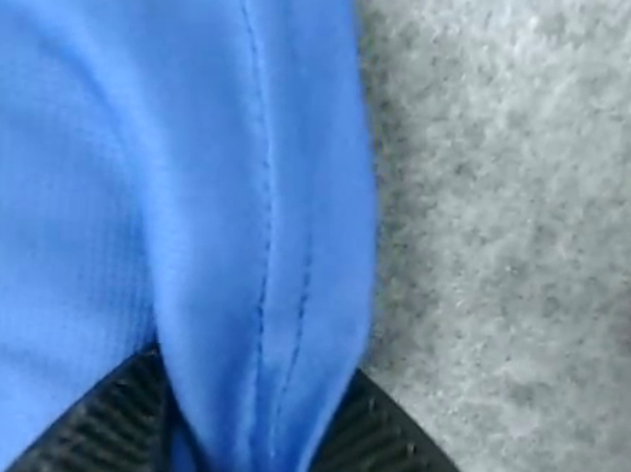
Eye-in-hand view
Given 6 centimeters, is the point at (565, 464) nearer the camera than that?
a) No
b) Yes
a
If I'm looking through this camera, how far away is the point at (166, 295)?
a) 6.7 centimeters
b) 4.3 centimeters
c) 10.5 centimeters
c
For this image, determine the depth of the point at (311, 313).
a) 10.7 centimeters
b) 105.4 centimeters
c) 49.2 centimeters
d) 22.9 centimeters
a
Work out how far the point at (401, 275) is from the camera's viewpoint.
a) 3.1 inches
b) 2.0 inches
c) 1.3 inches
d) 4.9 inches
d
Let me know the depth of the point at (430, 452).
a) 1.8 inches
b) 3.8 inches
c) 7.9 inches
b
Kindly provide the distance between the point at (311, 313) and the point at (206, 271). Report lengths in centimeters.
1.9 centimeters
